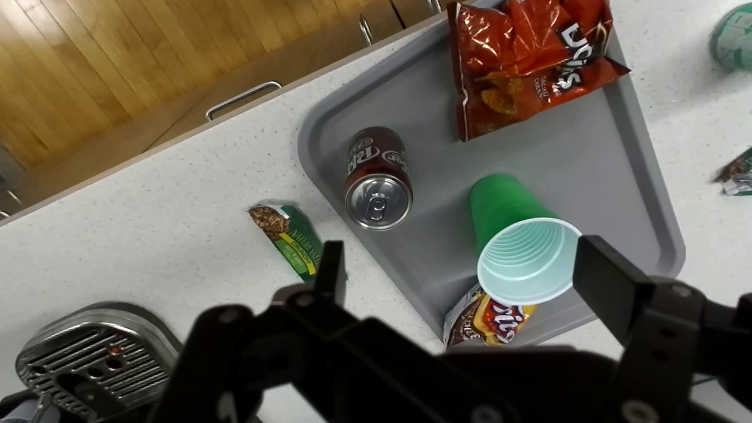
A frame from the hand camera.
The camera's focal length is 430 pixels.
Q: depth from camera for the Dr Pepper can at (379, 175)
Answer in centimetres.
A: I'd estimate 33.6 cm.
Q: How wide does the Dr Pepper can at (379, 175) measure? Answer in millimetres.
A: The Dr Pepper can at (379, 175): about 51 mm.
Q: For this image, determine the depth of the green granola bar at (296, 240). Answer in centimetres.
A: Maybe 46.1 cm.
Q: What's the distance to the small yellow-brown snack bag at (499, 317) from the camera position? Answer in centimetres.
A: That's 52.3 cm.
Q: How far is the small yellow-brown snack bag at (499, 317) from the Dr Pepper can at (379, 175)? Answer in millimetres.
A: Estimated: 285 mm.
